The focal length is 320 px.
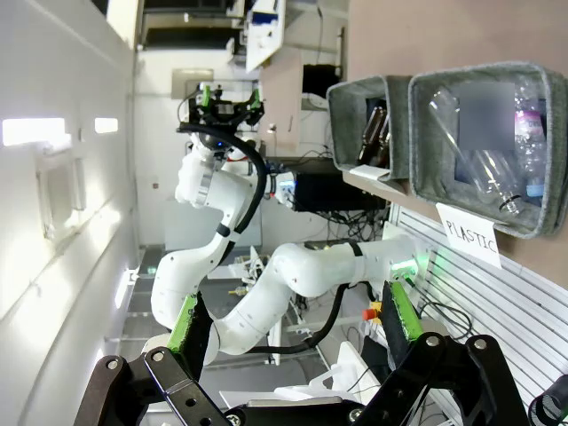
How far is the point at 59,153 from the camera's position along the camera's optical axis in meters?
2.43

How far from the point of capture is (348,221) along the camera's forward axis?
2293 mm

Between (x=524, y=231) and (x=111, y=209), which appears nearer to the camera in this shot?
(x=524, y=231)

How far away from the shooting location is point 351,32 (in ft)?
2.91

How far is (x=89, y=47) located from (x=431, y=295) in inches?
154.83

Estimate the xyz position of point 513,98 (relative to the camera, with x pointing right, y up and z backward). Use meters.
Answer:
(0.359, 0.190, -0.392)

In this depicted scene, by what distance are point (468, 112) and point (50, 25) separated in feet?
10.07

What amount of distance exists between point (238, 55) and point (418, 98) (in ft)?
16.32

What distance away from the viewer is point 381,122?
2.553 feet

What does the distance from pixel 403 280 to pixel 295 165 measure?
1388 millimetres

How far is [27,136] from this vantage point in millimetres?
1862

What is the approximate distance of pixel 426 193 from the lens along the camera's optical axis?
554mm

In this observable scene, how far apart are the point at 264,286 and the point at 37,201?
2.33 metres

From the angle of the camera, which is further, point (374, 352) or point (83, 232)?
point (83, 232)

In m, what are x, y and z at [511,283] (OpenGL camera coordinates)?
(0.483, -0.137, -0.559)

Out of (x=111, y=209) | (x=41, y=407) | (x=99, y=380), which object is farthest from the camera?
(x=111, y=209)

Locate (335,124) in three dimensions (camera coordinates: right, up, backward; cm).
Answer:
(14.0, 25.7, -84.8)

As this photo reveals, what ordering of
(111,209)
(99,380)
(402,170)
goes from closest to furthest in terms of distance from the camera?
(99,380)
(402,170)
(111,209)

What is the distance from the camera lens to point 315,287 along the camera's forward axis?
76.9 centimetres

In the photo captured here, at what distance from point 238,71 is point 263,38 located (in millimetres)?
3583

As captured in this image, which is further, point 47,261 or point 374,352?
point 47,261

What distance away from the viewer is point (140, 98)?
16.281 ft

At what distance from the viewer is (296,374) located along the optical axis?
10.736 feet
